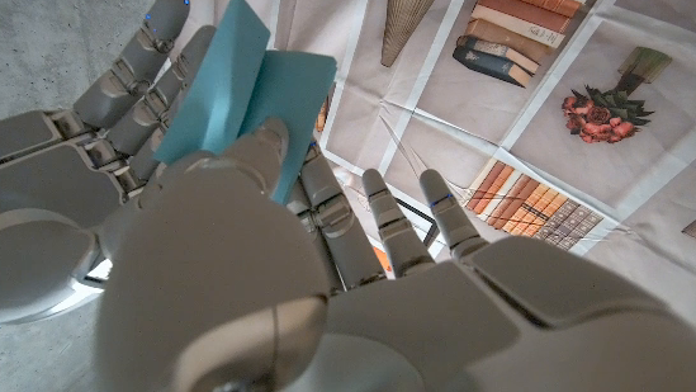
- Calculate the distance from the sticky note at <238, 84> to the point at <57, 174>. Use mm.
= 117
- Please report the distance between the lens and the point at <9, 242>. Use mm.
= 106
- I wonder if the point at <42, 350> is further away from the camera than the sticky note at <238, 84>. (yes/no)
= Yes.
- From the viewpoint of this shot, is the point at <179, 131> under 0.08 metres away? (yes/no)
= No.
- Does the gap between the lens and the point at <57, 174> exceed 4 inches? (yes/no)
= Yes.
